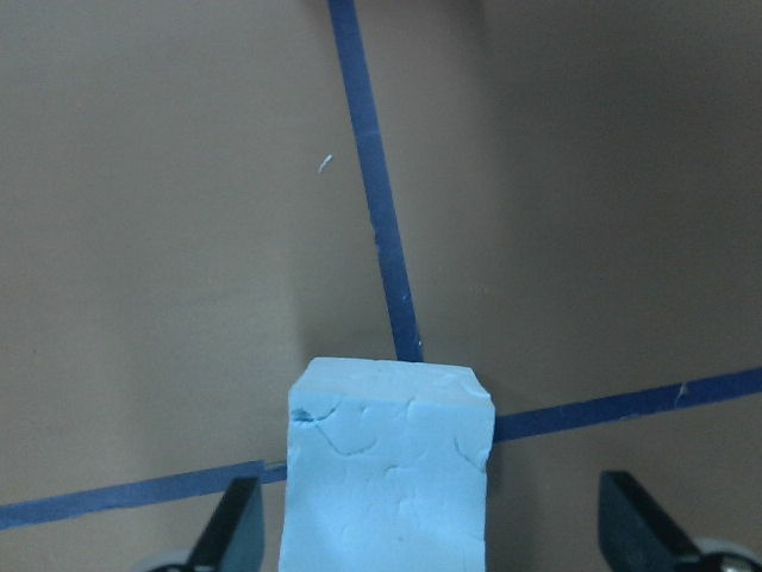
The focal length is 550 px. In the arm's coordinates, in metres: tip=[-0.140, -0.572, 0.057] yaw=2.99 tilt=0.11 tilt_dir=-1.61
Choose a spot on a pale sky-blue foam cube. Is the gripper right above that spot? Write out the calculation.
Pale sky-blue foam cube: at (388, 472)
Spot straight below the gripper: (427, 486)
Gap right in the picture ≈ -0.011 m
Gap up in the picture ≈ 0.006 m
Picture right, in the arm's axes = (cos(yaw), sin(yaw)) = (cos(2.99), sin(2.99)) = (-0.989, 0.151)
Picture up, in the arm's axes = (-sin(yaw), cos(yaw)) = (-0.151, -0.989)
Move = gap right * picture right + gap up * picture up = -0.011 * (-0.989, 0.151) + 0.006 * (-0.151, -0.989) = (0.010, -0.008) m
Target = tip + move = (-0.140, -0.572) + (0.010, -0.008) = (-0.130, -0.580) m
Length of the move = sqrt(0.010^2 + (-0.008)^2) = 0.013 m
Lined up (within 0.02 m)? 0.013 < 0.02, so yes
